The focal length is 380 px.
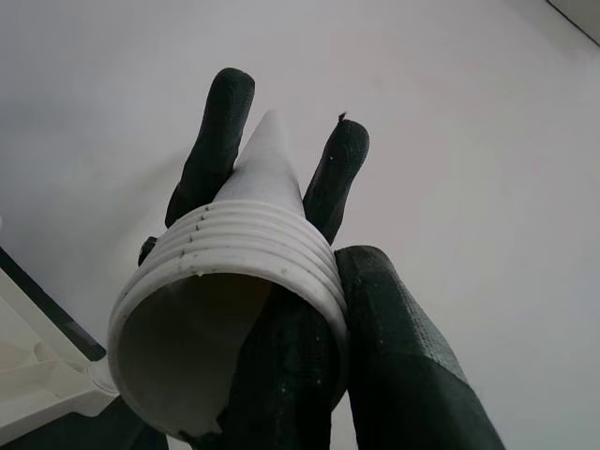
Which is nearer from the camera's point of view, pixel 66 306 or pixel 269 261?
pixel 269 261

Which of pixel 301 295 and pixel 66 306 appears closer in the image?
pixel 301 295

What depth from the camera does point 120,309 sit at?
0.213ft

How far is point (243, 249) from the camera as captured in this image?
6.4 centimetres

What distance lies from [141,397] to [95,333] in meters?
0.75

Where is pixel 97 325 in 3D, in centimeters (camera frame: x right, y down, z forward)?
(-38.2, 18.3, 71.5)

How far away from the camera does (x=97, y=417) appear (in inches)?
19.48

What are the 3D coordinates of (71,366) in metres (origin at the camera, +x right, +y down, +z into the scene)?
(-0.295, 0.176, 0.489)

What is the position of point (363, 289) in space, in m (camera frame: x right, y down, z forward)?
(0.011, 0.011, 0.069)

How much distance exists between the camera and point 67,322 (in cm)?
69.0

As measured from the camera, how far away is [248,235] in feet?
0.22

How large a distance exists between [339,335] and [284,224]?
2.3cm

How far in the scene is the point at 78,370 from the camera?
1.609ft

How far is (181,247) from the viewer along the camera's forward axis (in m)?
0.06

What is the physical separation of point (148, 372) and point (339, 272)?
0.142 ft

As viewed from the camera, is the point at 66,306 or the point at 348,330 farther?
the point at 66,306

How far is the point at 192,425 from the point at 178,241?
0.04m

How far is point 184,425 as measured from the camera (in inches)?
2.94

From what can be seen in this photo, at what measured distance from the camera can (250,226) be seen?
0.229 feet

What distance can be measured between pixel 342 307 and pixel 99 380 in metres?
0.54
